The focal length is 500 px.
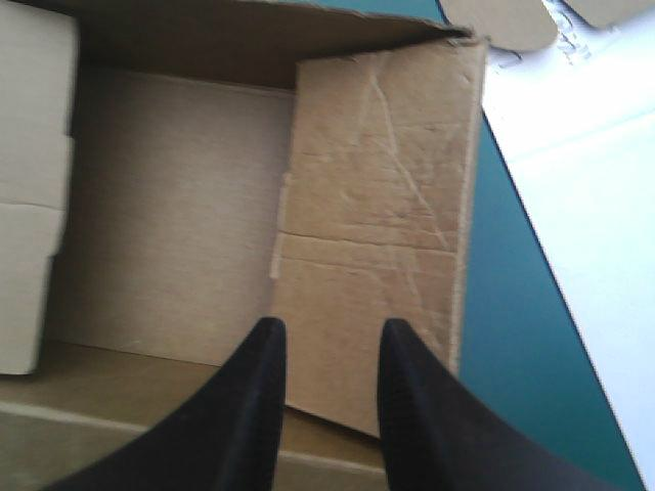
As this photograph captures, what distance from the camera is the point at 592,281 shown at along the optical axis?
319 millimetres

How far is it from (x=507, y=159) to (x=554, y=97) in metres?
0.052

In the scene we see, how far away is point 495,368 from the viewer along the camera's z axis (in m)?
0.312

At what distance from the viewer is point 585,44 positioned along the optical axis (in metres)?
0.335

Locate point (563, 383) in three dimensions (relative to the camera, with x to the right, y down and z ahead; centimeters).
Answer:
(14.4, 9.8, 31.1)

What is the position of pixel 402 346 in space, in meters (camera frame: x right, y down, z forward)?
(0.015, 0.025, 0.102)

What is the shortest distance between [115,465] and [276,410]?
0.047 meters

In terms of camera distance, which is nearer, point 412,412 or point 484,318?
point 412,412

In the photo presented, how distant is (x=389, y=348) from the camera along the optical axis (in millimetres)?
104

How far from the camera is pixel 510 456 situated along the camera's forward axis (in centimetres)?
6.8

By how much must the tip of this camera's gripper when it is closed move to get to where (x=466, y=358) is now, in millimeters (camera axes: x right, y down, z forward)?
(84, 52, 189)

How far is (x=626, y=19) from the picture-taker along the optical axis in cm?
33.6

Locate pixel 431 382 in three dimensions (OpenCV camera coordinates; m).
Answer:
(0.018, 0.028, 0.090)

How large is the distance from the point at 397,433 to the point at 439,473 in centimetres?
3.3

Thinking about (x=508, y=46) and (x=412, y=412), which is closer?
(x=412, y=412)

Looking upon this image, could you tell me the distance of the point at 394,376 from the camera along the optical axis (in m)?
0.099

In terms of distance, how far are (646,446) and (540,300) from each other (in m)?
0.107

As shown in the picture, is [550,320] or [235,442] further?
[550,320]

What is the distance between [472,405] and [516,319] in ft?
0.826

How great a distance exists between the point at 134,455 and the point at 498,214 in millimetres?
290

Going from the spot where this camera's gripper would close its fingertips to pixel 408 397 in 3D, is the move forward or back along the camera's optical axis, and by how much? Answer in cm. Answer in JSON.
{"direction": "back", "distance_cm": 3.4}

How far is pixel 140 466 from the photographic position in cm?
6.3

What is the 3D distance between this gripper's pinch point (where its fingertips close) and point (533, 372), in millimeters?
235

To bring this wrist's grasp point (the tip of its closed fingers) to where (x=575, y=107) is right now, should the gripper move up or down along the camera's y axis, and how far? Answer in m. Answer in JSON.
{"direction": "up", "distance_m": 0.106}

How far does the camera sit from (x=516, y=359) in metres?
0.312
